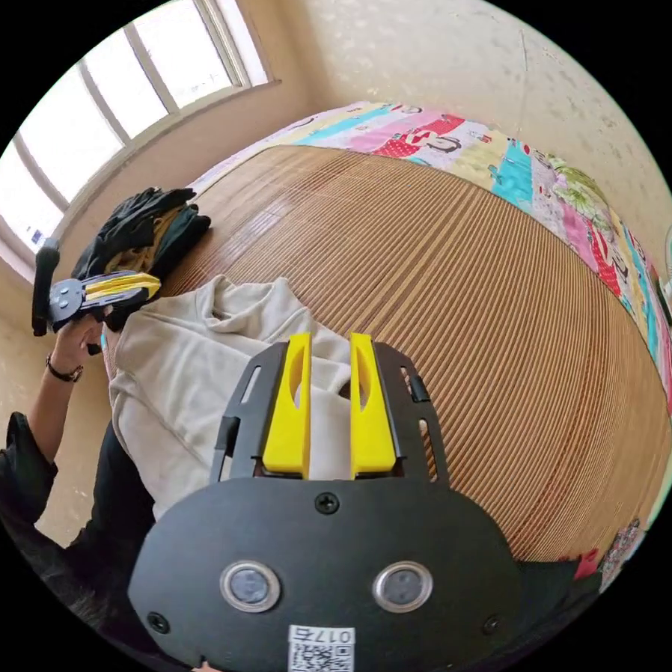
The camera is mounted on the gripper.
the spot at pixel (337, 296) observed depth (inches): 11
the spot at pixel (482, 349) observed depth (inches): 9
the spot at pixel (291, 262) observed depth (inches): 12
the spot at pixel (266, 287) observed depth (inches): 11
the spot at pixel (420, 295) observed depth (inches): 10
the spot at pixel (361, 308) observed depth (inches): 10
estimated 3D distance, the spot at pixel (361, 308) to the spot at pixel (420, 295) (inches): 3
